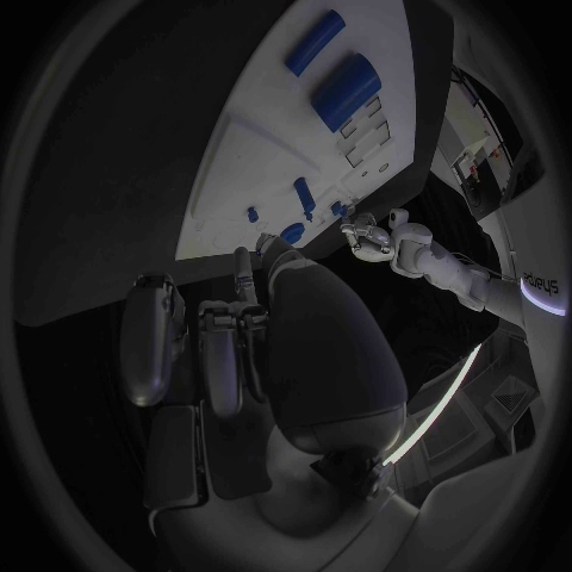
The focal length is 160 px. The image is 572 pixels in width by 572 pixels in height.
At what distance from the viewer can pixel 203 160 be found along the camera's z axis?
0.128m

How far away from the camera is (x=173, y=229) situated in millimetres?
190

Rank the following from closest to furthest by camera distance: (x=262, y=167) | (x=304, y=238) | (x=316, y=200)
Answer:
(x=262, y=167) → (x=316, y=200) → (x=304, y=238)

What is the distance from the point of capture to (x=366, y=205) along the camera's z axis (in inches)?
16.24

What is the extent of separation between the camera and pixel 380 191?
0.357 metres

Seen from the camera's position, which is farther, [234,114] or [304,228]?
[304,228]

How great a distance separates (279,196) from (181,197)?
0.126 metres

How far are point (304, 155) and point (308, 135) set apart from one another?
28mm

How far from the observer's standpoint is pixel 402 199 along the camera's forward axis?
0.498 meters

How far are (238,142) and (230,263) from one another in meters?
0.309

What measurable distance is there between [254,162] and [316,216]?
0.745ft

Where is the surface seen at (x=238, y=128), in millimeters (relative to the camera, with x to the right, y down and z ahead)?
(-35, -101, 102)

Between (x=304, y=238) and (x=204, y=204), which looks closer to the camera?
(x=204, y=204)

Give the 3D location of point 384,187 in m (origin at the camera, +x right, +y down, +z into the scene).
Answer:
(0.270, -0.209, 0.344)

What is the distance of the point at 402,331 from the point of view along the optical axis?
2.939 ft

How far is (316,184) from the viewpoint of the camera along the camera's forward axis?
234 millimetres

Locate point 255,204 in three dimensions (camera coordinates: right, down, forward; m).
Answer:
(-0.035, -0.087, 0.201)

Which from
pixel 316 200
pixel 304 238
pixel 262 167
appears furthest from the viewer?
pixel 304 238

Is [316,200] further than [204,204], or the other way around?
[316,200]

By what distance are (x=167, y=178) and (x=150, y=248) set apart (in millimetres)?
113

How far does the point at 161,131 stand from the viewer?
85 mm

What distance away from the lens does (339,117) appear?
0.103 m

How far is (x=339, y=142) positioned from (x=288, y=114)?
3.40 inches
